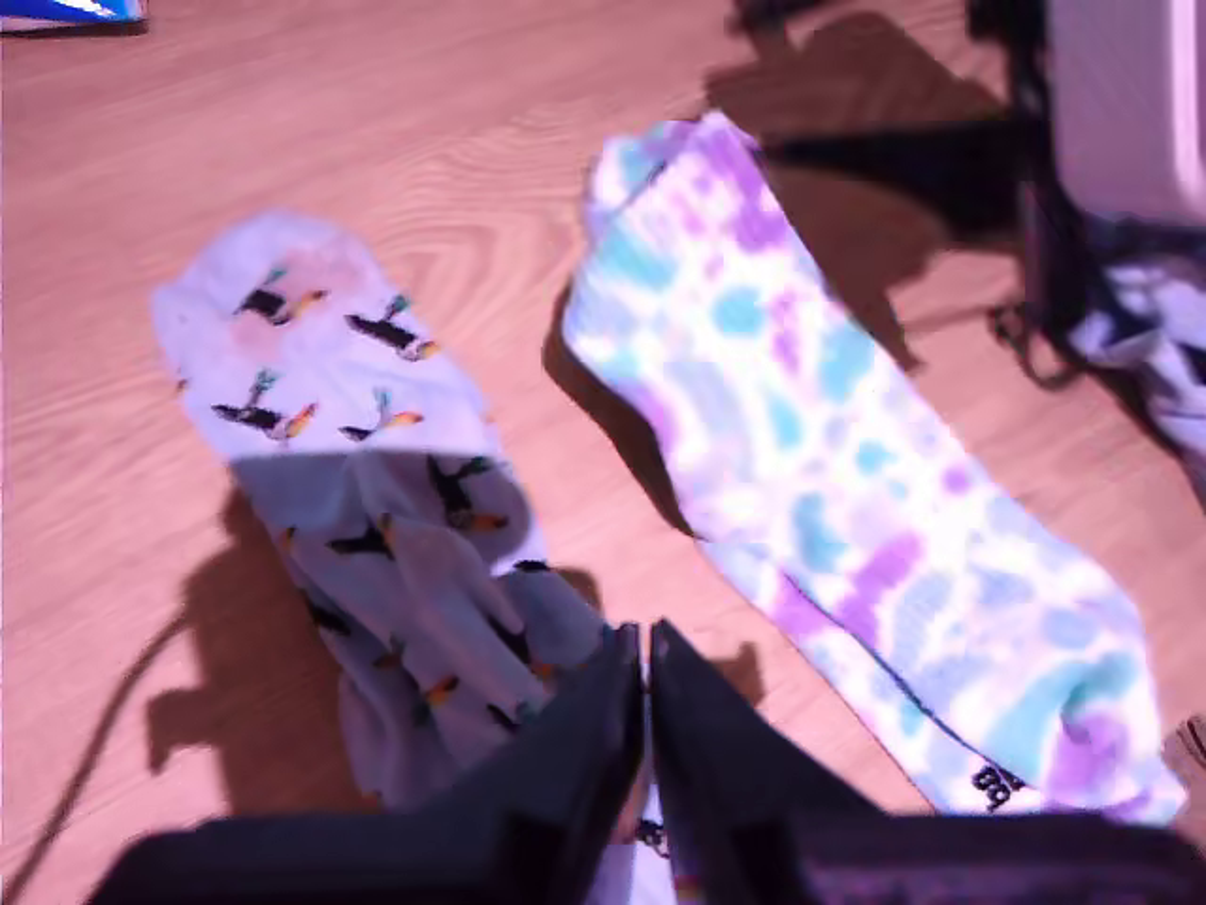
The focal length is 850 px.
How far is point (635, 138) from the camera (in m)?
0.325
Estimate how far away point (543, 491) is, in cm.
29.9
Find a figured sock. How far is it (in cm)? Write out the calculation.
Location: (982, 645)
Opposite edges: (592, 181), (1108, 809)
Size in the image = √((1108 - 592)² + (809 - 181)²) = 813 px
Real size ≈ 27.7 cm
Distance from the camera = focal length × real size / size in the image = 850 × 27.7 / 813 = 29.0 cm
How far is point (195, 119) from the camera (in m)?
0.323
